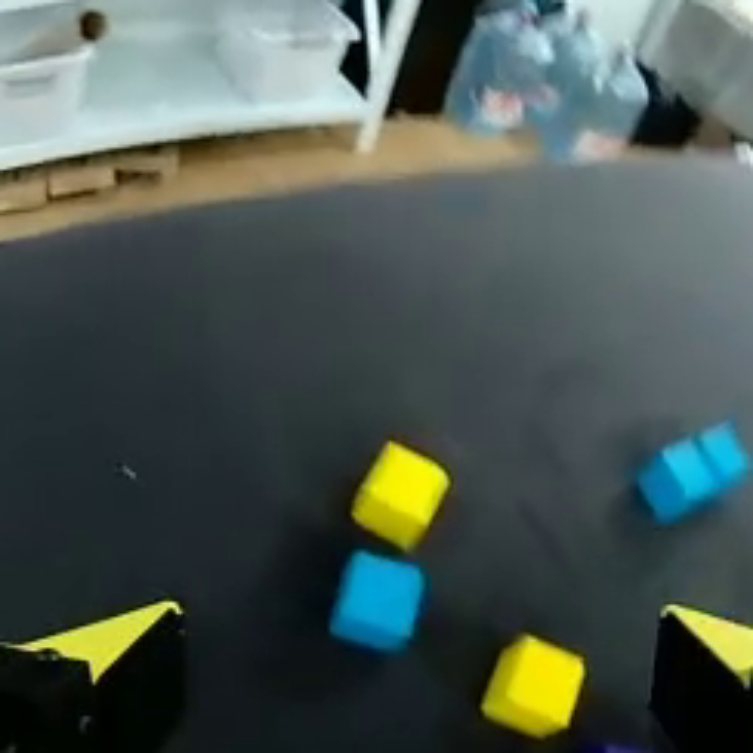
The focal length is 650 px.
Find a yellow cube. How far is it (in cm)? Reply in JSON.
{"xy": [535, 680], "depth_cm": 25.0}
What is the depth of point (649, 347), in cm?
45.8
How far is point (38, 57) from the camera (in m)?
1.14
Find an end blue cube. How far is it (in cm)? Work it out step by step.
Location: (378, 597)
Opposite edges: (337, 593), (418, 613)
Apparent size = sqrt((418 - 337)^2 + (613 - 593)^2) = 83 px
Physical size ≈ 3.4 cm
Distance from the camera = focal length * physical size / apparent size = 650 * 3.4 / 83 = 26.6 cm
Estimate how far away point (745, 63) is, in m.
2.72
